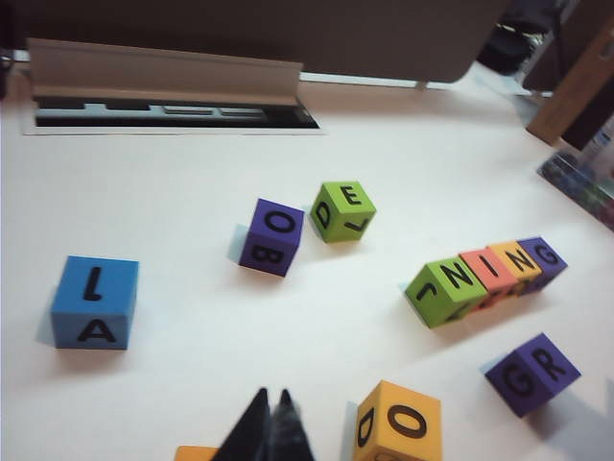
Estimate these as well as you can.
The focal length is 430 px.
> Pushing the blue block seen at (92, 309) leftward: does that bring it nearer the image centre?
no
> Suppose the lens is sharp at the distance of the blue block seen at (92, 309). Is the green block seen at (342, 213) blurry from being in front of the focus or behind the focus?
behind the focus
> To line the green block seen at (342, 213) up horizontally with the blue block seen at (92, 309) in the image, which way should it slide, left or right?
left
> Taking rightward in the camera view as positive, is the sideways position of the yellow block seen at (399, 418) minus that of the gripper negative or positive?
positive
> If two balls were rolled at equal speed straight from the camera, one to the green block seen at (342, 213) and one to the yellow block seen at (399, 418), which object would be hit later, the green block seen at (342, 213) or the yellow block seen at (399, 418)?
the green block
